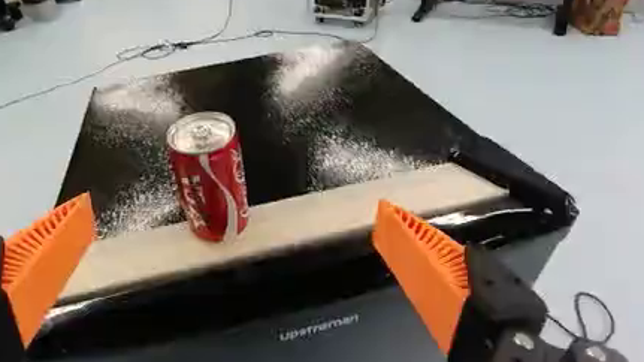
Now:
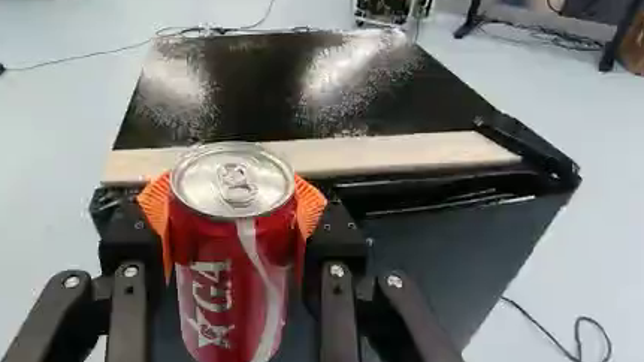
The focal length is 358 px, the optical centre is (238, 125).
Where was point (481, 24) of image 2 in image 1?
[436, 5]
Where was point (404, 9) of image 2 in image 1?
[361, 0]
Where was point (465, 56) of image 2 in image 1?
[425, 38]
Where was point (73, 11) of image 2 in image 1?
[27, 44]
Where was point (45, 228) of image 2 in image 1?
hidden
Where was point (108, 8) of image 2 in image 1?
[63, 36]
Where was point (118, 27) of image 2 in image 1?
[76, 56]
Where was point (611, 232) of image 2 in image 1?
[593, 199]
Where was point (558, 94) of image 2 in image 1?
[520, 66]
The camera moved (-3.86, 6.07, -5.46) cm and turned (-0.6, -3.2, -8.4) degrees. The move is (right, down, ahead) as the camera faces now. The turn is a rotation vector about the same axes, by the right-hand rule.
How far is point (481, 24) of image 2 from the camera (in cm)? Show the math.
In image 1: (436, 5)
Lens distortion: small
With the camera's turn undone = (436, 5) rotated by (0.6, 3.2, 8.4) degrees = (480, 29)
Shift in y = 29 - 24 = 5 px, too small to triangulate
Depth ≈ 302.0 cm
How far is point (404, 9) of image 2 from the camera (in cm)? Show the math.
In image 1: (361, 0)
Lens distortion: small
With the camera's turn undone = (361, 0) rotated by (0.6, 3.2, 8.4) degrees = (402, 14)
Shift in y = 14 - 9 = 5 px, too small to triangulate
Depth ≈ 279.9 cm
